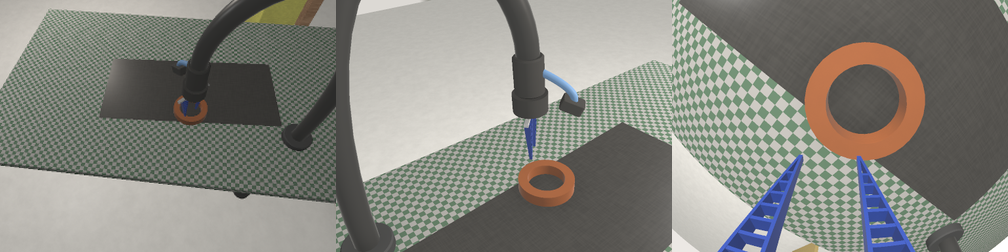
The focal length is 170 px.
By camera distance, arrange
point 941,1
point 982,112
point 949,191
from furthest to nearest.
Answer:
point 949,191, point 982,112, point 941,1

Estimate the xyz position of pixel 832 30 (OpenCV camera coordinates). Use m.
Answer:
(-0.007, -0.094, 0.149)

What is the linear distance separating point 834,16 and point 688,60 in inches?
8.11

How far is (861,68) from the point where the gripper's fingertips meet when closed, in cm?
9.4

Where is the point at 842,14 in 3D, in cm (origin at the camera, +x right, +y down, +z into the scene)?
(0.2, -11.1, 14.2)

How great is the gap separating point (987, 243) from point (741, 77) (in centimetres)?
80.8

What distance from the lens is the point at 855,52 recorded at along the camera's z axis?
0.443 ft

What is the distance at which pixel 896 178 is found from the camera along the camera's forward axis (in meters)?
0.21

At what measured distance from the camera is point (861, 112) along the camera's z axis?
179 mm

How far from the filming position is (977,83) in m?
0.16

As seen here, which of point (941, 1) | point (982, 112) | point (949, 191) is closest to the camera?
point (941, 1)

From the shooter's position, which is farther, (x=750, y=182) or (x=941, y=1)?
(x=750, y=182)

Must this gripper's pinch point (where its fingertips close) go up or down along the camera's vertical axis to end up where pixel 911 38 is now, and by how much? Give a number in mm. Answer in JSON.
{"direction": "up", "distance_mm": 116}

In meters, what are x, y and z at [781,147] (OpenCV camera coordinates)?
(-0.071, 0.026, 0.197)

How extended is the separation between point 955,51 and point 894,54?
0.09 m

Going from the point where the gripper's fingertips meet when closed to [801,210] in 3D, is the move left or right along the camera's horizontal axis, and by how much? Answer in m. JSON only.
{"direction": "left", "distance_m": 0.053}

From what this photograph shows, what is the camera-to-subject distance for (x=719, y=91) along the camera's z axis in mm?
173

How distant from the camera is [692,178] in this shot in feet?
3.72

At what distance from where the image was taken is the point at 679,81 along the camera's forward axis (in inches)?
6.53

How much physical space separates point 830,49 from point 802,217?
0.810 feet

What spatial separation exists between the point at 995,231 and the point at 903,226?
436 mm

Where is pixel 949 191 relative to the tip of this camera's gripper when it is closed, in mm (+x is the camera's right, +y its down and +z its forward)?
(185, 81, 91)

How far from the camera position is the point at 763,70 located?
6.46 inches

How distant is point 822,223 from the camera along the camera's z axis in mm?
248

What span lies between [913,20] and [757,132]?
21.8 centimetres
